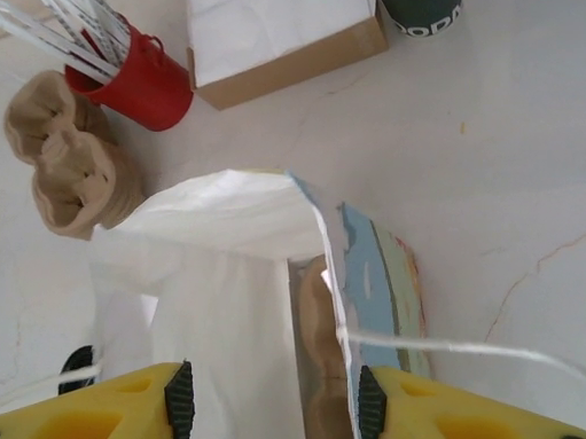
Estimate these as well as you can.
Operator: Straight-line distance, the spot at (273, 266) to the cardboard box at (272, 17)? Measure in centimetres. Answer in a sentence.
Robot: I get 26.8 cm.
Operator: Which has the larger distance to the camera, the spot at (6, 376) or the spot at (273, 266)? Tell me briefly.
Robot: Farther: the spot at (6, 376)
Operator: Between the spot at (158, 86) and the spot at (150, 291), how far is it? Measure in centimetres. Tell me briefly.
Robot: Around 31.1 cm, point to point.
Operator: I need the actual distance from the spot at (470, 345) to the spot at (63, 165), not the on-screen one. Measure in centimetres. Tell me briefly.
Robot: About 46.4 cm.
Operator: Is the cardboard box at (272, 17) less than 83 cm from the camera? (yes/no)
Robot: yes
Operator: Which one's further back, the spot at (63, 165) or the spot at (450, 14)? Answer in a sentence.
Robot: The spot at (63, 165) is more distant.
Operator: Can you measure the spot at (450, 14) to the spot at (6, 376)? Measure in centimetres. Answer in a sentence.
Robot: They're about 69.6 cm apart.
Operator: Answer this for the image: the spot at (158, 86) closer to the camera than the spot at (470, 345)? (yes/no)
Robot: no
